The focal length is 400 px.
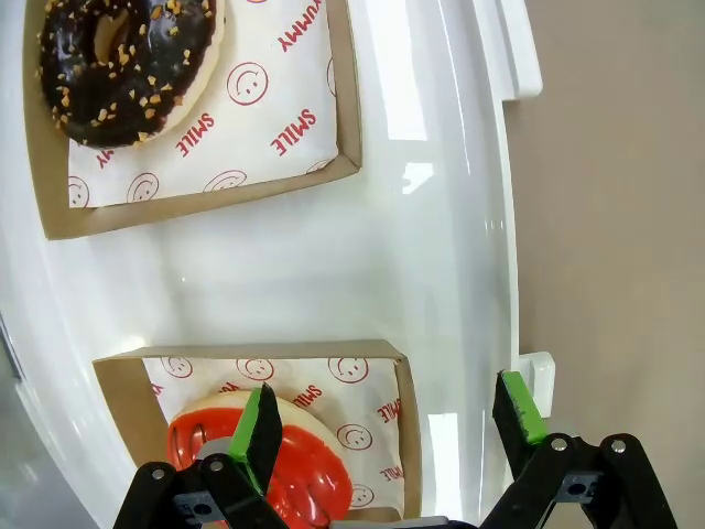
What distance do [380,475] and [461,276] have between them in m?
0.112

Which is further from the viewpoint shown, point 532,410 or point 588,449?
point 532,410

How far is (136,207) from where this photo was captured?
5.77 inches

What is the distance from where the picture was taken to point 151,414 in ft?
0.586

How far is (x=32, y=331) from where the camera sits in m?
0.184

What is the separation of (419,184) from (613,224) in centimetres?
9.2

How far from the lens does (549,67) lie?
5.36 inches

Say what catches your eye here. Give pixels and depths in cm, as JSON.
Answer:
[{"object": "chocolate nut donut", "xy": [122, 61], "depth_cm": 11.2}]

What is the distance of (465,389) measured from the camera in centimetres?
17.1

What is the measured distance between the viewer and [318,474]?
6.36 inches

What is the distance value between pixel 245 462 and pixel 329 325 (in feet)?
0.263

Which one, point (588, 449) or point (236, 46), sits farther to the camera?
point (236, 46)

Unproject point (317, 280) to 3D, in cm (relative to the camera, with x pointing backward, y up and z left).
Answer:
(-16.6, -0.5, 1.4)

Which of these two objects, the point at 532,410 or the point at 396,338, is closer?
the point at 532,410

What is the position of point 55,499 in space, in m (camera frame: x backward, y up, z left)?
(-0.202, -0.173, 0.222)

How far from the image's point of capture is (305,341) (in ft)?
0.573

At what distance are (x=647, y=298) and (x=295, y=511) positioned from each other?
0.201 m

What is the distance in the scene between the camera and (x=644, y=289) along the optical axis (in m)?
0.158
